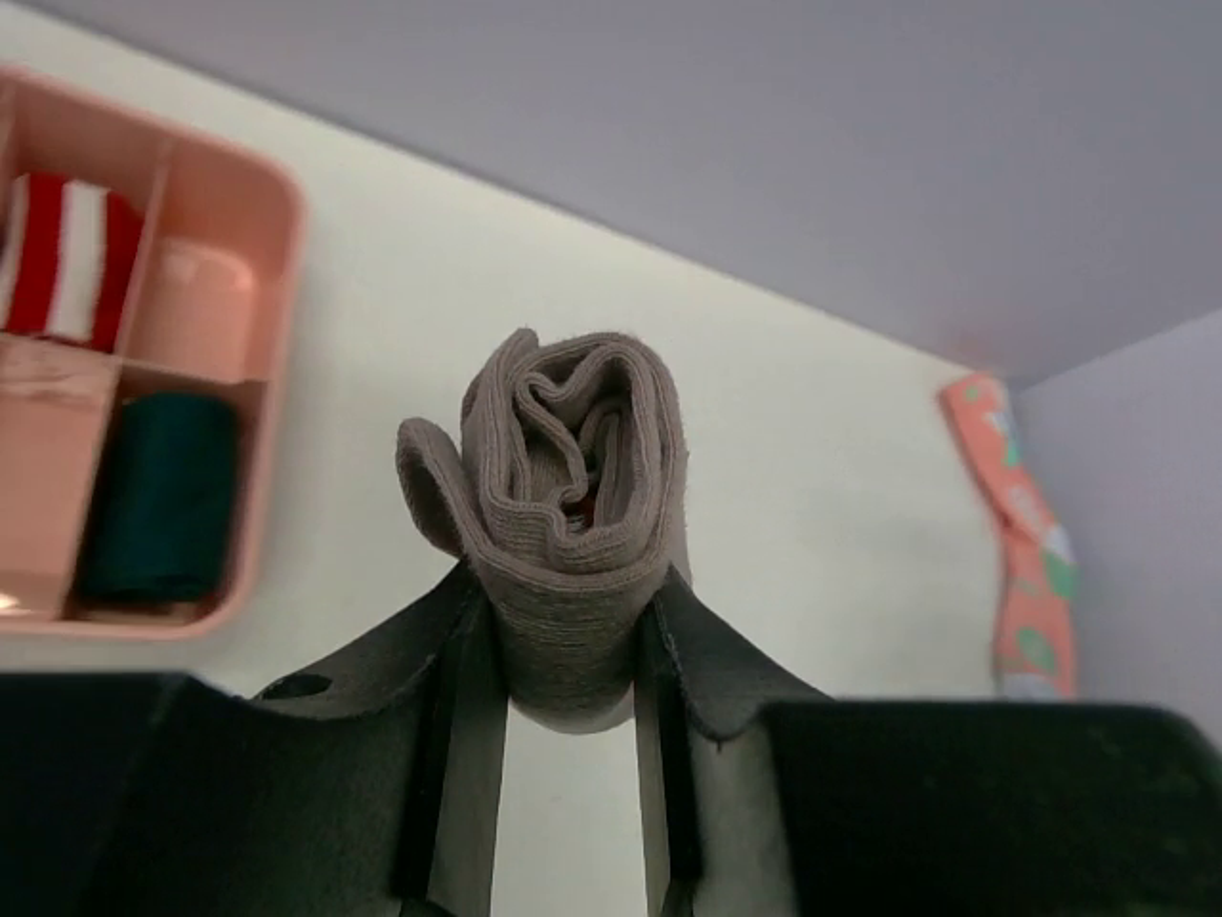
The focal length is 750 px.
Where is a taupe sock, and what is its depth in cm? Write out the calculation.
Position in the image: (569, 421)
Edges: (476, 571), (686, 454)
Size in the image = √((686 − 476)² + (571 − 454)²) = 240 px
Physical size ≈ 3.4 cm
Distance = focal length × physical size / size in the image = 750 × 3.4 / 240 = 10.6 cm
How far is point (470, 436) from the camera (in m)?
0.112
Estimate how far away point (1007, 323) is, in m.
0.745
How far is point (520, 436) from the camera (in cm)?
11.1
